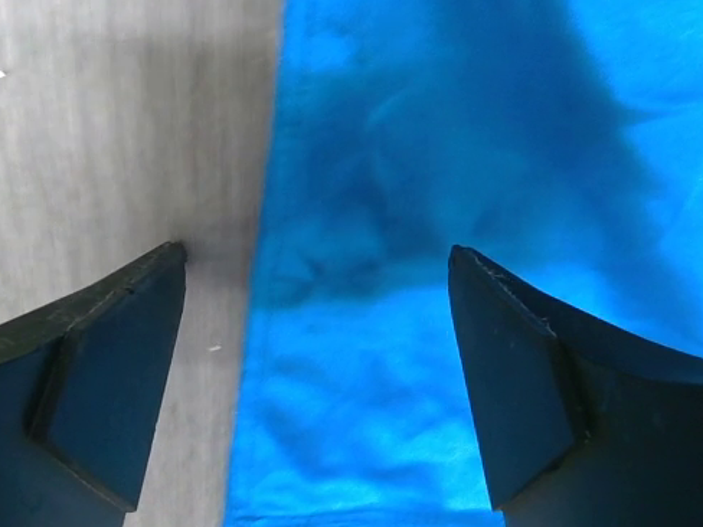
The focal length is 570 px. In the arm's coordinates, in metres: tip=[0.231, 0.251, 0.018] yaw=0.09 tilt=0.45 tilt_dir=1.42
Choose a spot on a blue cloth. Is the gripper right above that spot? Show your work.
Blue cloth: at (530, 64)
Going straight down, the gripper lands at: (310, 249)
Gap right in the image ~ 0.053 m
Gap up in the image ~ 0.050 m
Image right, in the arm's axes = (cos(yaw), sin(yaw)) = (cos(0.09), sin(0.09)) = (0.996, 0.090)
Image up, in the arm's axes = (-sin(yaw), cos(yaw)) = (-0.090, 0.996)
Move = gap right * image right + gap up * image up = 0.053 * (0.996, 0.090) + 0.050 * (-0.090, 0.996) = (0.048, 0.055) m
Target = tip + move = (0.231, 0.251) + (0.048, 0.055) = (0.279, 0.306) m
Distance to move = sqrt(0.048**2 + 0.055**2) = 0.073 m
Lined up (within 0.02 m)? 0.073 >= 0.02, so no
